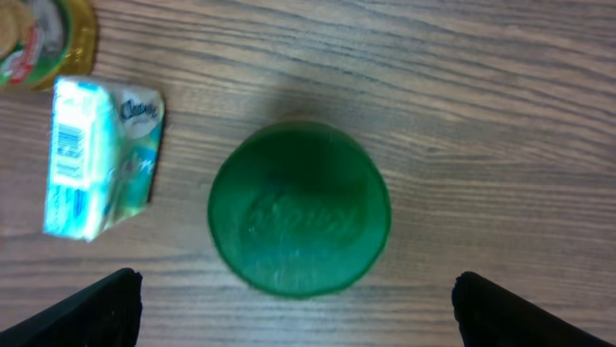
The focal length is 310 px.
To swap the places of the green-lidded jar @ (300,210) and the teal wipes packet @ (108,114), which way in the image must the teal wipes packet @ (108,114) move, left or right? Right
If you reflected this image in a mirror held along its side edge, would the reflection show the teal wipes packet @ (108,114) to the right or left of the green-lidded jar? Right
